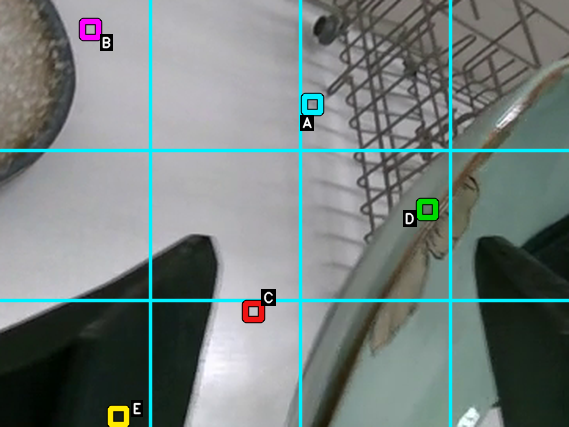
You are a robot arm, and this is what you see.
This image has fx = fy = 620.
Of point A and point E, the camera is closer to point E.
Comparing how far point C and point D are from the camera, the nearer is point D.
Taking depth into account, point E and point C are 38.2 cm apart.
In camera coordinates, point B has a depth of 51.3 cm.
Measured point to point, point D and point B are 44.8 cm apart.
